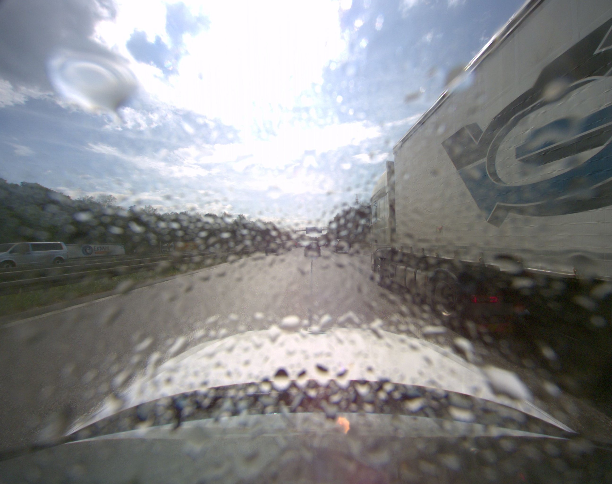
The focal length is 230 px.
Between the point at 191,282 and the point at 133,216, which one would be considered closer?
the point at 191,282

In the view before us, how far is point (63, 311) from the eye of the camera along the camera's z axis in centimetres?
535

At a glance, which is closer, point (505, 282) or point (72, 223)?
point (505, 282)

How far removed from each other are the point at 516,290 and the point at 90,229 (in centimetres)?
7886

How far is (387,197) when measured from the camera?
6947mm

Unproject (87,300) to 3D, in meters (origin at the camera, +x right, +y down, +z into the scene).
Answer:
(-6.75, 1.80, 6.94)

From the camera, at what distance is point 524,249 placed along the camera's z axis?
2.48 meters

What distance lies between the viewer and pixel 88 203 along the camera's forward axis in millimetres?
61448

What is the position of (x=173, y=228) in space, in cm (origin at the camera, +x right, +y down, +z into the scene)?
(-3504, -304, 5871)

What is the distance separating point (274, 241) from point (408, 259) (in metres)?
21.5

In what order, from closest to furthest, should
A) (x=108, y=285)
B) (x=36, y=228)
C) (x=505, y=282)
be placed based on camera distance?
(x=505, y=282)
(x=108, y=285)
(x=36, y=228)

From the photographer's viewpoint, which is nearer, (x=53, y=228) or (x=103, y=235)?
(x=53, y=228)

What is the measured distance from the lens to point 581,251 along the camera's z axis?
6.37 ft

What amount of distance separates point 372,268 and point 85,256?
995 inches

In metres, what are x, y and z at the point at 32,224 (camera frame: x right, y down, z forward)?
(-37.56, -2.15, 30.97)

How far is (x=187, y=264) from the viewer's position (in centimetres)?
1372

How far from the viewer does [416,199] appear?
4.90 m

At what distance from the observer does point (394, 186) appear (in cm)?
684

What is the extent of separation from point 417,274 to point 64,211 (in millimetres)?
85062

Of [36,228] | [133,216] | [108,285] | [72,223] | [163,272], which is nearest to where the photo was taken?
[108,285]

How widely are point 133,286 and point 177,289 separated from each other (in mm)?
2269

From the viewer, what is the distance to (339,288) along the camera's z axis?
7.31 m

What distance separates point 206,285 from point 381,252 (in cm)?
634
